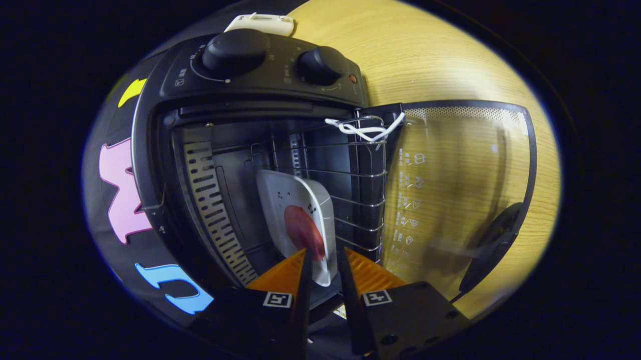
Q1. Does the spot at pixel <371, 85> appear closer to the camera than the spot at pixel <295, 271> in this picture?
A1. Nope

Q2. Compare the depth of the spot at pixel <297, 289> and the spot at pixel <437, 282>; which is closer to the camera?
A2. spot at pixel <297, 289>

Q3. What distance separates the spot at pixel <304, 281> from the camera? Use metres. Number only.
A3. 0.081

